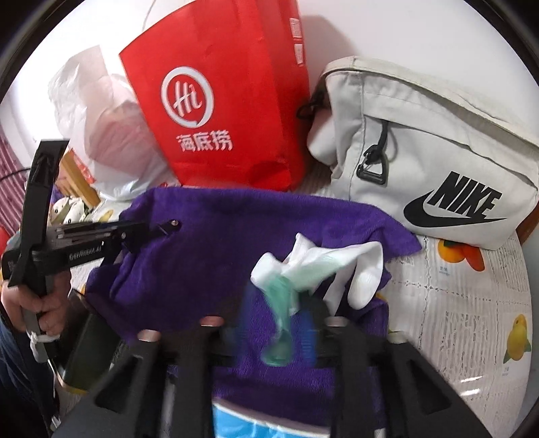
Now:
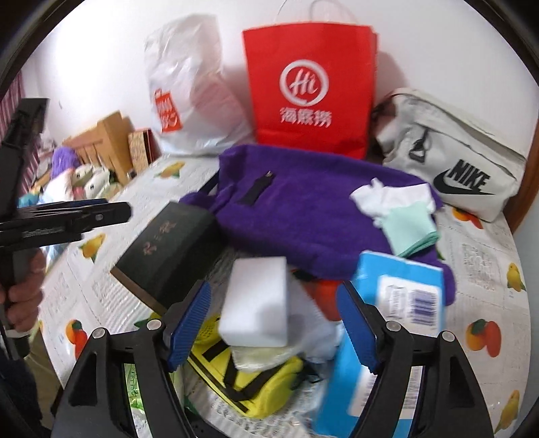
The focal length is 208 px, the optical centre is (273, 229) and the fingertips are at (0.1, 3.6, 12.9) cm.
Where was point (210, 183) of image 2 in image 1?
[112, 251]
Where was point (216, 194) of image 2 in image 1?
[121, 262]
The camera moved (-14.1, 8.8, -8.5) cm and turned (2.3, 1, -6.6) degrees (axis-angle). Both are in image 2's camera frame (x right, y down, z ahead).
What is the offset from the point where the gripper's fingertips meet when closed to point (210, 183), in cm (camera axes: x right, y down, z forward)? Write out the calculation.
Match in image 1: (112, 251)
Lens distortion: too large to triangulate
Depth ≈ 31.4 cm
Right of the camera ≈ -10.0 cm
Down from the camera ≈ -7.3 cm
Offset = (right, down, depth) − fingertips = (-10.0, -7.3, 31.4) − (0.1, 3.6, 12.9) = (-10.1, -10.9, 18.5) cm
Would the fingertips close on that exact spot? no
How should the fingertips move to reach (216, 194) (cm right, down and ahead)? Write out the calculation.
Match in image 1: (121, 262)
Lens distortion: too large to triangulate
Depth ≈ 32.1 cm
Right of the camera ≈ -9.2 cm
Down from the camera ≈ -5.6 cm
Offset = (right, down, depth) − fingertips = (-9.2, -5.6, 32.1) − (0.1, 3.6, 12.9) = (-9.3, -9.2, 19.2) cm
Would the fingertips close on that exact spot? no
